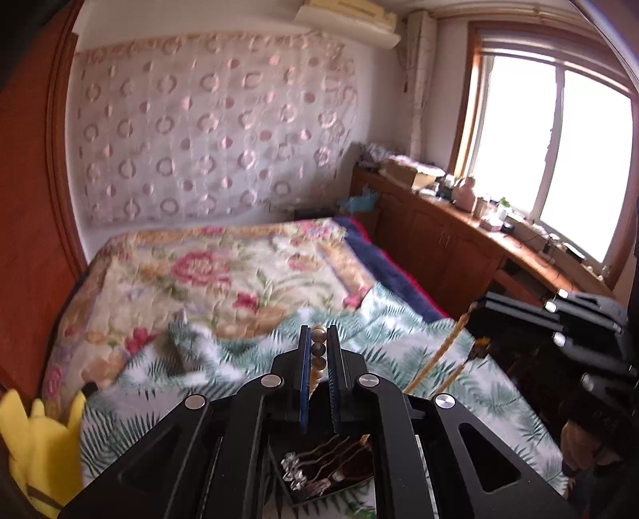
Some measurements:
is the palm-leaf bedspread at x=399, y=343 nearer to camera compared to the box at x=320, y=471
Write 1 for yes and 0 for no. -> 0
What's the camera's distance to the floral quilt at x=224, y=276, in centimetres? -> 93.2
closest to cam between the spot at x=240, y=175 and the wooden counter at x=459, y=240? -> wooden counter at x=459, y=240
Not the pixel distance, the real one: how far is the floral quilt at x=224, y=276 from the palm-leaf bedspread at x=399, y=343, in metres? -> 0.754
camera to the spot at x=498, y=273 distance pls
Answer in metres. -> 1.064
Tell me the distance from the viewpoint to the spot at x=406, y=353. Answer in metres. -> 0.379
